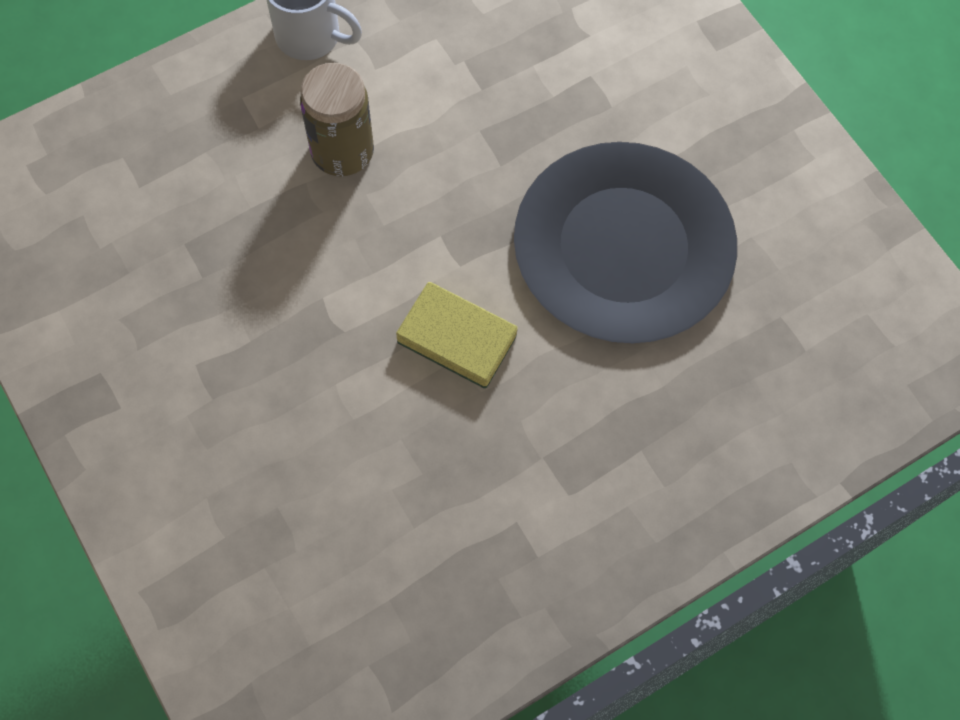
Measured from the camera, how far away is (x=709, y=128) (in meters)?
1.355

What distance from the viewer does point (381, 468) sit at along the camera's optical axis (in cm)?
121.0

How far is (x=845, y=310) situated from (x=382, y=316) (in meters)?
0.476

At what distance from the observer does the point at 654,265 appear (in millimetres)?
1290

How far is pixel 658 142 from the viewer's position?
1347mm

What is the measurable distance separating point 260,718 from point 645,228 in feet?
2.034

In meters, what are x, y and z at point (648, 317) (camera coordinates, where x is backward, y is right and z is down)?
(-1.261, 0.171, -0.043)

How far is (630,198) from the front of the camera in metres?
1.317

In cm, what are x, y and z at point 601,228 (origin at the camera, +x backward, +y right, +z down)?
(-130.4, 12.7, -13.8)

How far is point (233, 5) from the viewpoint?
7.643ft

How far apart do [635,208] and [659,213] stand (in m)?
0.026

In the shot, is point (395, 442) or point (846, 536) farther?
point (395, 442)

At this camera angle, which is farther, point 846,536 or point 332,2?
point 332,2

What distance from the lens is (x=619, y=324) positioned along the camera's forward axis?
125.6cm

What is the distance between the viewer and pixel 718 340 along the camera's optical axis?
1.265 meters

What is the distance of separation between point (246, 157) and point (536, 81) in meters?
0.328

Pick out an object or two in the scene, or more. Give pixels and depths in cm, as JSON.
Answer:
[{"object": "mug", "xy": [310, 27], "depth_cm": 132.4}, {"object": "plate", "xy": [625, 242], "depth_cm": 129.9}]

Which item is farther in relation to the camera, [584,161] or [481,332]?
[584,161]
